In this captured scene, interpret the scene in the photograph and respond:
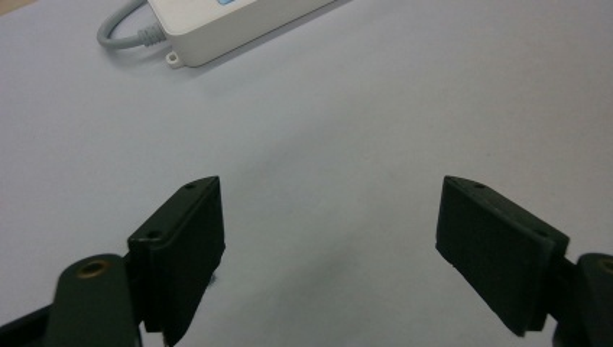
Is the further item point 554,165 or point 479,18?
point 479,18

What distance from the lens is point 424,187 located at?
164 mm

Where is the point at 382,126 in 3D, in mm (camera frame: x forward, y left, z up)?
(186, -45, 28)

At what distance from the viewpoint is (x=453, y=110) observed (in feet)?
0.61

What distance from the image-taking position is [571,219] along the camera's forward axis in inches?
5.85

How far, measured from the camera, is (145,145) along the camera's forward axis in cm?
19.7

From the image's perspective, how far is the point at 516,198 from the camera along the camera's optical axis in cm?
15.6

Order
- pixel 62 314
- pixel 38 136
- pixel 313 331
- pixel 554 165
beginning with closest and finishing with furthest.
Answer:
pixel 62 314, pixel 313 331, pixel 554 165, pixel 38 136

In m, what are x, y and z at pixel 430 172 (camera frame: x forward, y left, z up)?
(0.168, -0.066, 0.001)

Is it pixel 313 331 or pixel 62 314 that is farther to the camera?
pixel 313 331

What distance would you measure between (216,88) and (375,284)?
160mm

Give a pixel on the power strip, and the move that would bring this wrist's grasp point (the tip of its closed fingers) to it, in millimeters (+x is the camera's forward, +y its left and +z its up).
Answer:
[217,25], offset (94, 69, 106)

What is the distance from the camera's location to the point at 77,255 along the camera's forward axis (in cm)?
16.6

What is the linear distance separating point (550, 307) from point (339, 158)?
122 millimetres

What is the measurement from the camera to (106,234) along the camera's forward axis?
6.69 inches

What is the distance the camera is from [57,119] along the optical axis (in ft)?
0.71

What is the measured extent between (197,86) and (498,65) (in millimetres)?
200

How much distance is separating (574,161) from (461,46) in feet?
0.33
